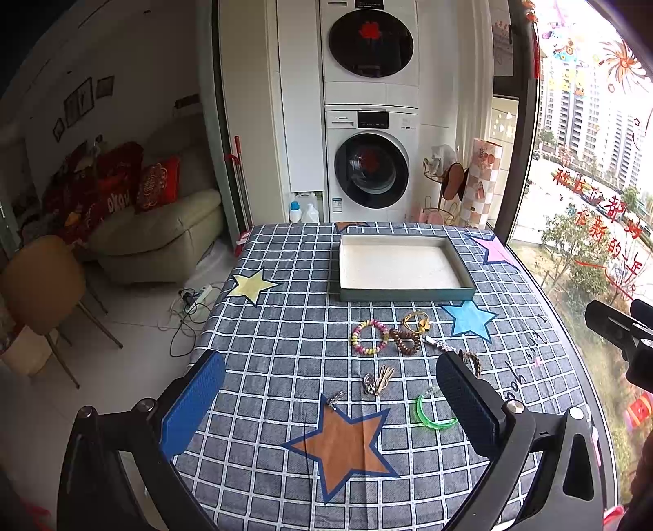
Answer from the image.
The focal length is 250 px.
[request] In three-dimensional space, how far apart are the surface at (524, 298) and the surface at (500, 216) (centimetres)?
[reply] 104.7
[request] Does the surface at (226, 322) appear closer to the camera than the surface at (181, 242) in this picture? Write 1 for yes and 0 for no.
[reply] 1
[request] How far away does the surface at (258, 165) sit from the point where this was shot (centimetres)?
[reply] 123.2
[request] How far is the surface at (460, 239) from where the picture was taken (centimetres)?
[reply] 66.5
